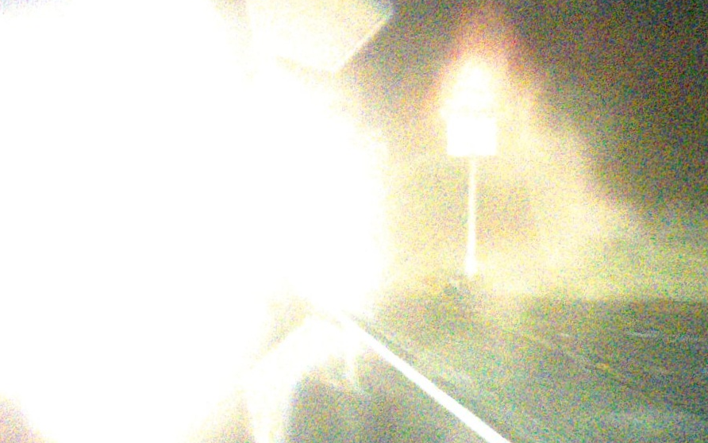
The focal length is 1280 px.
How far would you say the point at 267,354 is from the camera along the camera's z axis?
49.7 m

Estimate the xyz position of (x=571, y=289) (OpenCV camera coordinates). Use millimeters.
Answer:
(2766, 822, 16758)

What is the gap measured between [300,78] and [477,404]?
1612 inches

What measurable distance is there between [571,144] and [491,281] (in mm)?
3110

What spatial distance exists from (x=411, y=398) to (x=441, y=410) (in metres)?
0.32

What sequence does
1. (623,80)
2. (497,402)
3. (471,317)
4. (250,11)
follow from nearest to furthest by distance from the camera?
(497,402) → (471,317) → (623,80) → (250,11)

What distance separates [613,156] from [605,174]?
41cm

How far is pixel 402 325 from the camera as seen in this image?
1400cm

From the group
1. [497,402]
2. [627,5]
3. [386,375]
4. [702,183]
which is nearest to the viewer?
[497,402]

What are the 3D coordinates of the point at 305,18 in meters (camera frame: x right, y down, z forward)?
(-1.81, -7.23, 47.68)

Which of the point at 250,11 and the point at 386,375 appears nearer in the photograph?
the point at 386,375

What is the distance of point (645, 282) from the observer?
16.5 metres

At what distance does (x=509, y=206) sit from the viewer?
18.8m

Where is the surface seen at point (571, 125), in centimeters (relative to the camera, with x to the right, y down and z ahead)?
(313, -132, 1885)

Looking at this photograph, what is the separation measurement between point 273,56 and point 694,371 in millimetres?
39544

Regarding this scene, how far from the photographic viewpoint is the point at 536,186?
16.1 m

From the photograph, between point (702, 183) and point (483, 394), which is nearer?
point (483, 394)

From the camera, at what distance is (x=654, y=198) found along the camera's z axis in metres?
16.5

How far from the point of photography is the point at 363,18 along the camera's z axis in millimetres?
34063

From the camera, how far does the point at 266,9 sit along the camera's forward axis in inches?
1950

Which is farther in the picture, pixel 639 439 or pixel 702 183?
pixel 702 183

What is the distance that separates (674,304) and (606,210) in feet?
5.07

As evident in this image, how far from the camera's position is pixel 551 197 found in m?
17.1
